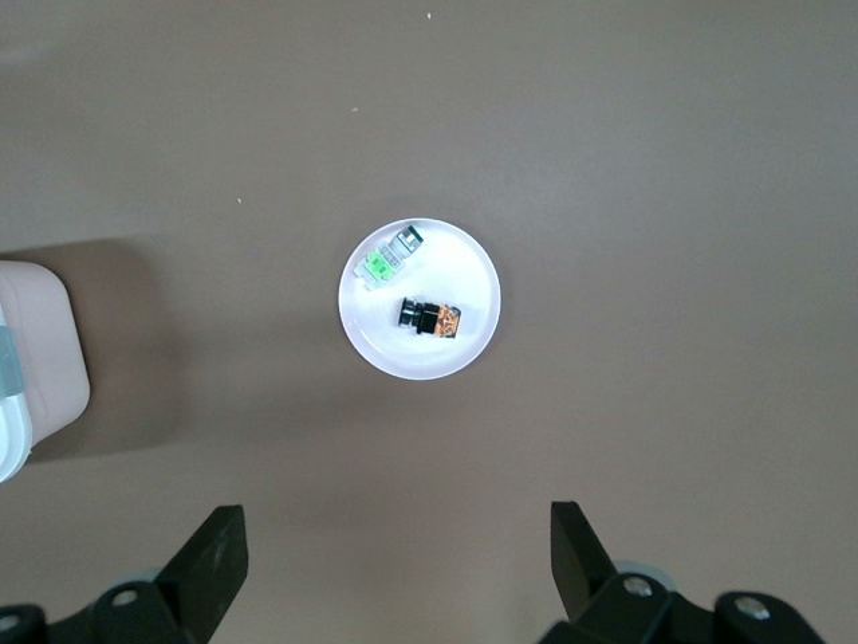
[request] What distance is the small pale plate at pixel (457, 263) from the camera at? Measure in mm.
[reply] 600 mm from the camera.
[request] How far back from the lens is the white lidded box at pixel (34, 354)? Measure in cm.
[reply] Roughly 51.9 cm from the viewpoint.
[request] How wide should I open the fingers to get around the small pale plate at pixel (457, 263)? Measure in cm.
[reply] About 18.5 cm, judging by the image.
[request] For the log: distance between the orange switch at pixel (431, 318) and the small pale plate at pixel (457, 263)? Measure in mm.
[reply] 73 mm
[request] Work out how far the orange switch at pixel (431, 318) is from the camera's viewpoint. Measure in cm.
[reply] Approximately 58.4 cm.
